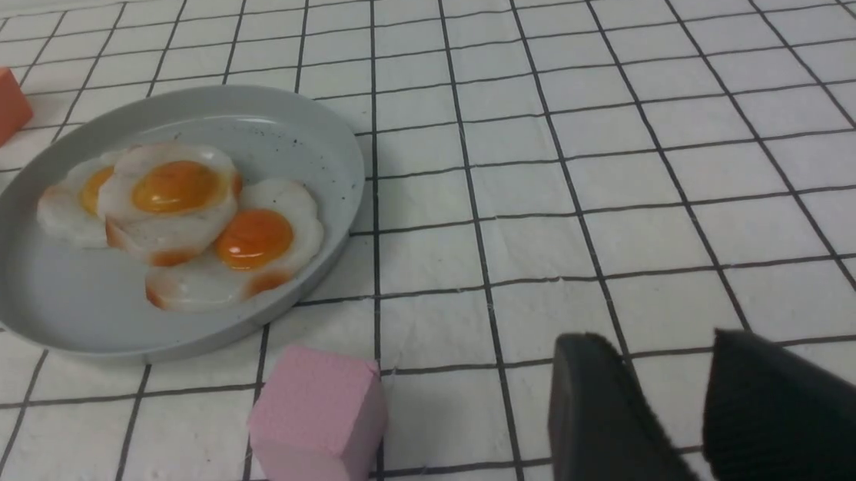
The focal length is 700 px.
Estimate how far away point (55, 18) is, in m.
0.539
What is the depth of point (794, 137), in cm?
34.6
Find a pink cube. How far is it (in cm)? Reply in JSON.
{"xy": [319, 408], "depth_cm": 22.7}
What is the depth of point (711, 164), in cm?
33.7
